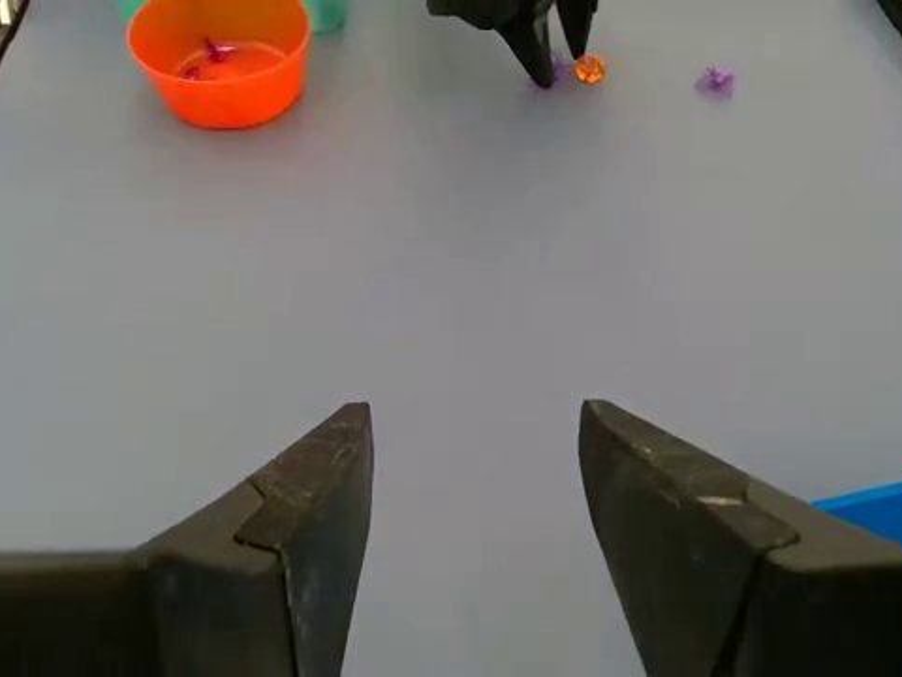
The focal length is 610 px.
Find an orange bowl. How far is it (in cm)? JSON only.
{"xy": [241, 91], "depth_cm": 37.9}
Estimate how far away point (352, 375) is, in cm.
31.9
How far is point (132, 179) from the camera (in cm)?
38.8
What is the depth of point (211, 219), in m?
0.373
